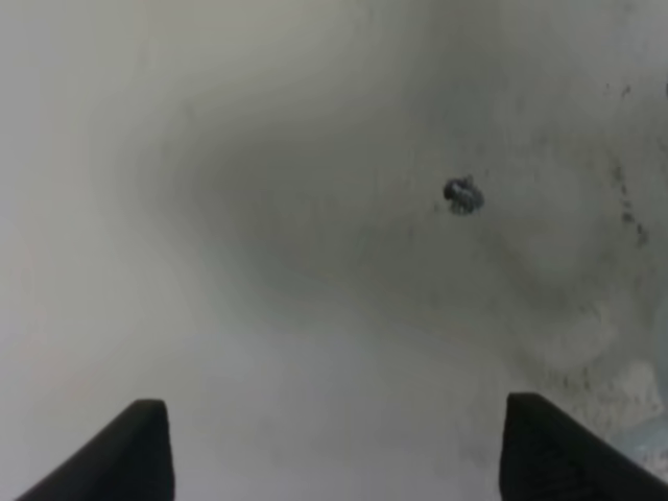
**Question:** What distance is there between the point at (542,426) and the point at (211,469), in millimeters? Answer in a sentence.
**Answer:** The distance separating the point at (542,426) and the point at (211,469) is roughly 137mm.

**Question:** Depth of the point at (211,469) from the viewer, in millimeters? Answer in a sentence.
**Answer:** In this image, the depth of the point at (211,469) is roughly 213mm.

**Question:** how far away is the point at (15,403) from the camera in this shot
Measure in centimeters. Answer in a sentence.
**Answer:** The point at (15,403) appears at a camera distance of 22.8cm.

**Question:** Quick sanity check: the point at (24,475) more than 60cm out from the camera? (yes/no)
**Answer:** no

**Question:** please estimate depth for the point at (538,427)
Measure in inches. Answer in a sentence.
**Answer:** The point at (538,427) has a depth from the camera of 4.3in.

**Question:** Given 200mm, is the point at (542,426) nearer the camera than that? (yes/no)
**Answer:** yes

